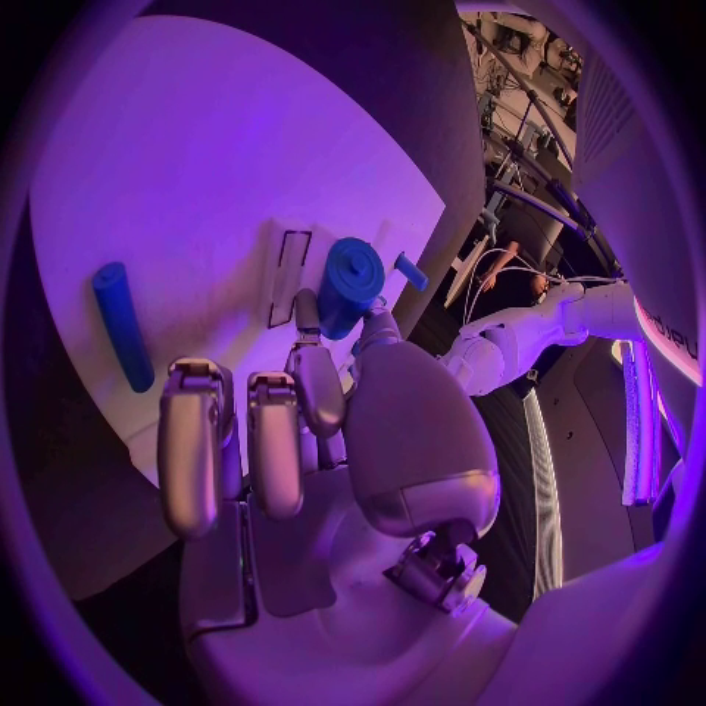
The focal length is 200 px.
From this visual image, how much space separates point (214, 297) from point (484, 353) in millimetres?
392

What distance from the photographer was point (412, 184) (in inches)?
6.45

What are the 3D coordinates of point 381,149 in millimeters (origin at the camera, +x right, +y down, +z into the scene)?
(25, -117, 113)

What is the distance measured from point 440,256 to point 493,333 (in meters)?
0.19

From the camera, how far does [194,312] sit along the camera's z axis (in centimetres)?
8.7

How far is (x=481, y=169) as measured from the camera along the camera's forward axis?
29.1 cm

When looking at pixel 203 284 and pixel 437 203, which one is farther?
pixel 437 203

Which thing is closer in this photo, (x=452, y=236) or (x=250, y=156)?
(x=250, y=156)

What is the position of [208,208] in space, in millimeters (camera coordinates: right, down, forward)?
(-60, -50, 65)

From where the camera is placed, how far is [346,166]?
0.342ft

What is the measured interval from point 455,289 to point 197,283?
191.3 centimetres

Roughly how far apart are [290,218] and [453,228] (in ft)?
1.36

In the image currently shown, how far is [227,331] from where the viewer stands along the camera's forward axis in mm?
113

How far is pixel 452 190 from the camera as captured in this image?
0.25m

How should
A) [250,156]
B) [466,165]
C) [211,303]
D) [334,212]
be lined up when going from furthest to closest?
1. [466,165]
2. [334,212]
3. [211,303]
4. [250,156]

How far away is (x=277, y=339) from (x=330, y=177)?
4.17 inches

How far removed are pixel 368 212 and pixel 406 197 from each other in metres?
0.06

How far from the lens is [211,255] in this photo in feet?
0.26

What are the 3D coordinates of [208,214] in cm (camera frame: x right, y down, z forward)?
(-6.1, -4.9, 6.6)

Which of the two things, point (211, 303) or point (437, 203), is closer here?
point (211, 303)

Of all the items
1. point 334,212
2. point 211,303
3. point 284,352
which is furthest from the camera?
point 284,352

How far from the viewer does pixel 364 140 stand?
0.325 ft

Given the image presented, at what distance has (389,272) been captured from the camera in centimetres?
23.2
